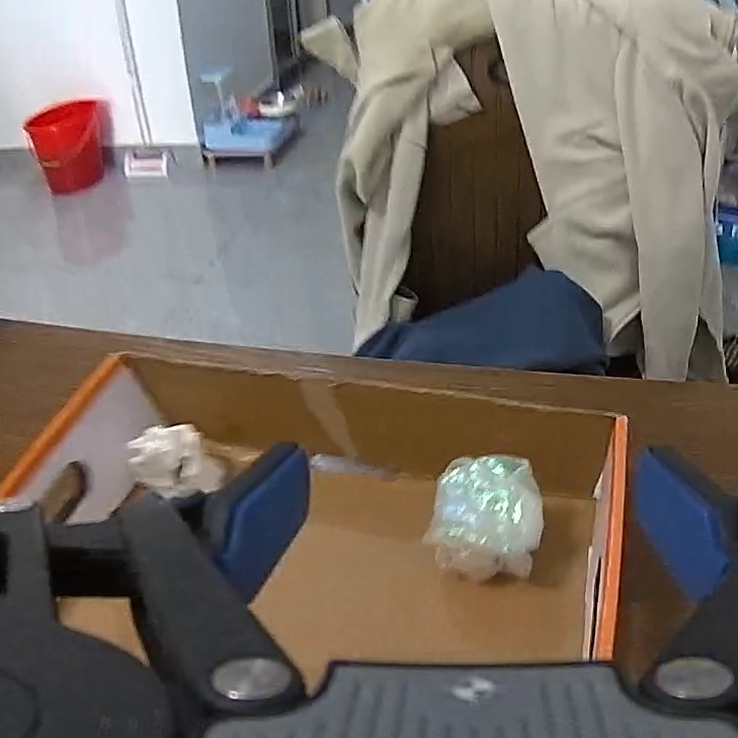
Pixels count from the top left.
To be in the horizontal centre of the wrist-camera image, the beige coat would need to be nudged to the left.
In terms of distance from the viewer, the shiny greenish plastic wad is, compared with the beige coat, closer.
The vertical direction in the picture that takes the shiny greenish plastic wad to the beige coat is up.
